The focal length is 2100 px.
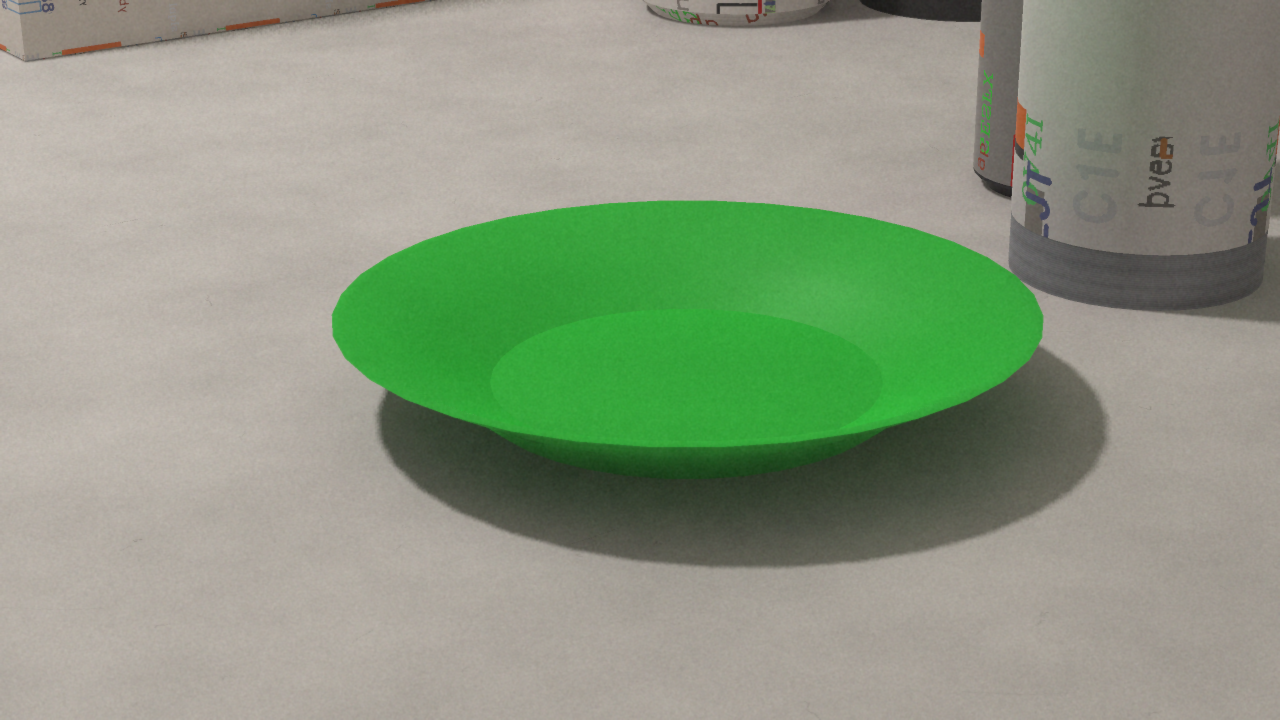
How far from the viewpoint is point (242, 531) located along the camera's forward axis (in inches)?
16.65

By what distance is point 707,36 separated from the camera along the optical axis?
32.83 inches

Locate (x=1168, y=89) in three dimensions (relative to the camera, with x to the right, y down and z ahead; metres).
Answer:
(0.130, -0.067, 0.517)

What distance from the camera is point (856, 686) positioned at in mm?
365

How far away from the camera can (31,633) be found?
1.261ft

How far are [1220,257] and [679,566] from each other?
7.95 inches

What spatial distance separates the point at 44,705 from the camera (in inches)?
14.20

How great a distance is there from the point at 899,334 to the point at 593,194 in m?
0.161

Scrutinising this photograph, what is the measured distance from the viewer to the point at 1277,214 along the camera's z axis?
0.613 m

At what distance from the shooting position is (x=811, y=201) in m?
0.628

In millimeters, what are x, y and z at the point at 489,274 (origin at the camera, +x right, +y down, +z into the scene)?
(-38, -21, 525)

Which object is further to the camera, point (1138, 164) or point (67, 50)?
point (67, 50)

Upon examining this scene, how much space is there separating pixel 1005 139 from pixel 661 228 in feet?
0.424

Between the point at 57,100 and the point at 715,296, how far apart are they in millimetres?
321

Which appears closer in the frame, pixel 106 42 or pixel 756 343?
pixel 756 343

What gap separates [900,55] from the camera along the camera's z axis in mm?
802

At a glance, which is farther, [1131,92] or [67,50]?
[67,50]

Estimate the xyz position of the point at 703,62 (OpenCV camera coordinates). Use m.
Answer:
(0.024, -0.112, 0.793)

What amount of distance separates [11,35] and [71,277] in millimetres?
273

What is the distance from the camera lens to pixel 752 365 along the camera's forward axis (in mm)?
494

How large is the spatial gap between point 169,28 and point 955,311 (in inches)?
17.35
